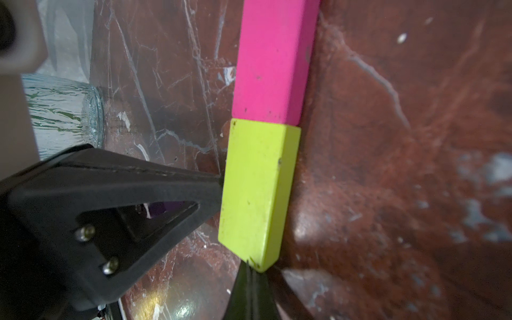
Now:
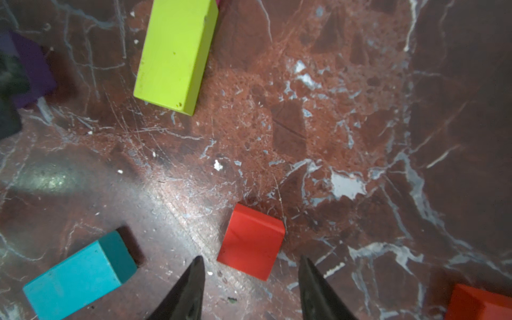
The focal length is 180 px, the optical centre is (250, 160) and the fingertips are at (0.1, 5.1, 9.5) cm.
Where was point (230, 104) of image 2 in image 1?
[343, 236]
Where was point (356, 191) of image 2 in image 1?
out of view
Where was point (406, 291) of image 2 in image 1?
out of view
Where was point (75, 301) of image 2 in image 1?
out of view
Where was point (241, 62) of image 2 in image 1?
[351, 170]
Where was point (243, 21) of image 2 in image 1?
[344, 109]
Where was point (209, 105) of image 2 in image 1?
[309, 233]
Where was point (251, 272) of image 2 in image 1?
out of view
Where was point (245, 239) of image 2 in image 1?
out of view
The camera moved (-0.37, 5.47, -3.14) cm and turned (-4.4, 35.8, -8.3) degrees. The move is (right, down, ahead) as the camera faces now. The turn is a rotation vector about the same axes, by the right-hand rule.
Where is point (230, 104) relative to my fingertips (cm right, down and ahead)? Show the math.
Same point in image 1: (343, 236)
Lens distortion: small
With the camera's turn undone = (343, 236) rotated by (4.4, -35.8, 8.3) degrees = (213, 218)
Shift in y = 218 - 104 = 114 px
Pixels from centre = 218 - 160 = 58 px
Depth = (focal length * move down - pixels from centre * move ahead) / shift = (180 * 5.47 - 58 * (-3.14)) / 114 = (984.6 - (-182.12)) / 114 = 1166.72 / 114 = 10.2 cm
Right of the camera: about -1.1 cm
Down from the camera: about -3.0 cm
Offset = (right, down, depth) - fingertips = (-1.1, -3.0, 10.2) - (0.1, 5.1, 9.5) = (-1.2, -8.1, 0.7) cm
Between the fingers? no
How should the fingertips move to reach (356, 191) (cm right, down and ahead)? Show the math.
Same point in image 1: out of view, so can't triangulate
Depth by eye: about 10.7 cm
Right of the camera = (x - centre x) * depth / focal length = (356 - 250) * 10.7 / 180 = 6.3 cm
Down from the camera = (y - centre y) * depth / focal length = (191 - 160) * 10.7 / 180 = 1.8 cm
Offset = (right, down, depth) - fingertips = (6.3, 1.8, 10.7) - (0.1, 5.1, 9.5) = (6.2, -3.3, 1.2) cm
Between the fingers? no
